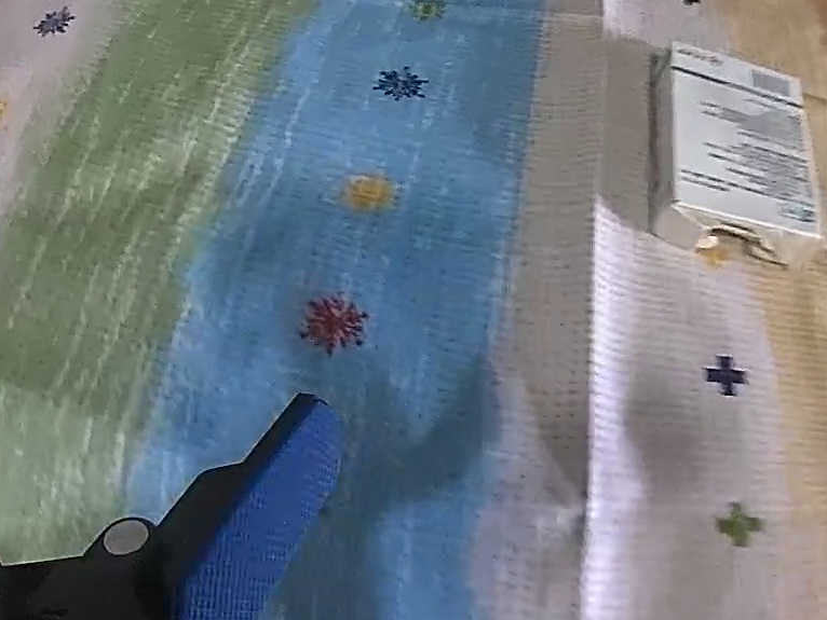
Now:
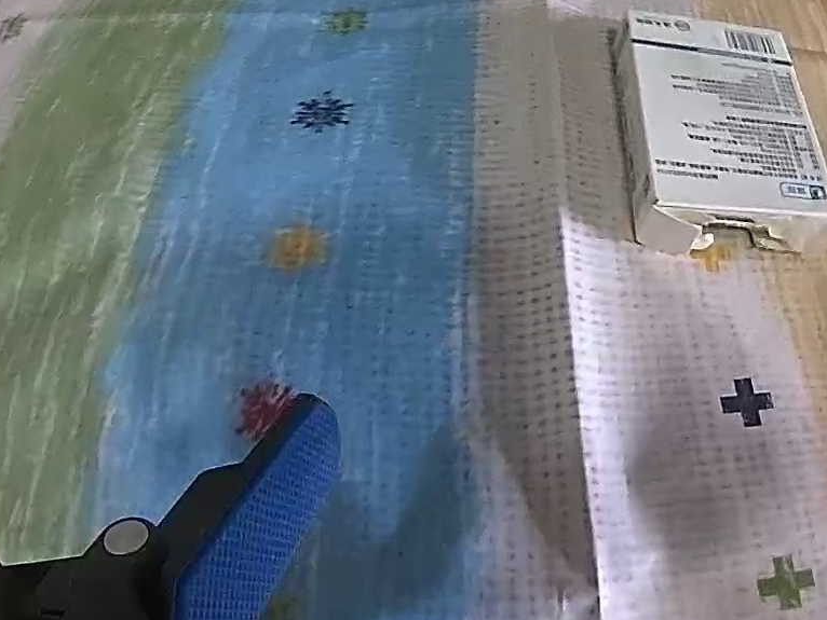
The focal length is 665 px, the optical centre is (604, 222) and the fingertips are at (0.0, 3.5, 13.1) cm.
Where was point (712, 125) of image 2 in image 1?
[728, 148]
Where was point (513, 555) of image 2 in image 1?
[523, 464]
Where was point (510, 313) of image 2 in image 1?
[544, 273]
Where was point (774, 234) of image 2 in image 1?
[767, 245]
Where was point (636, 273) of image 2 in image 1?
[649, 258]
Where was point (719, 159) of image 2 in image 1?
[731, 176]
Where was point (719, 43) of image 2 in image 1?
[744, 81]
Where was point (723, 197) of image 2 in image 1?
[730, 208]
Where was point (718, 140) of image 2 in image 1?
[732, 161]
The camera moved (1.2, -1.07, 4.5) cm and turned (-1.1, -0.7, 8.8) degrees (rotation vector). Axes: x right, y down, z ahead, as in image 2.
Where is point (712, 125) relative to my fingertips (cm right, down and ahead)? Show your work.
Match in image 1: (728, 148)
Lens distortion: small
Corrected for the turn = (728, 148) rotated by (1.1, 0.7, -8.8) degrees = (723, 116)
Disparity in x = 723 - 712 = 11 px
Pixels from centre = 723 - 604 = 119 px
Depth = (focal length * move right - pixels from centre * move ahead) / disparity = (665 * 1.2 - 119 * 4.5) / 11 = (798 - 535.5) / 11 = 262.5 / 11 = 23.9 cm
Right of the camera = (x - centre x) * depth / focal length = (712 - 604) * 23.9 / 665 = 3.9 cm
Down from the camera = (y - centre y) * depth / focal length = (125 - 222) * 23.9 / 665 = -3.5 cm
Offset = (right, down, depth) - fingertips = (3.9, -3.5, 23.9) - (0.0, 3.5, 13.1) = (3.9, -7.0, 10.8) cm
Between the fingers? no
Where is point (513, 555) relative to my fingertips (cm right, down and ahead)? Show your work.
Match in image 1: (523, 464)
Lens distortion: too large to triangulate
Depth by eye ≈ 15.5 cm
Right of the camera ≈ -2.4 cm
Down from the camera ≈ 8.6 cm
Offset = (right, down, depth) - fingertips = (-2.4, 8.6, 15.5) - (0.0, 3.5, 13.1) = (-2.4, 5.1, 2.4) cm
Between the fingers? no
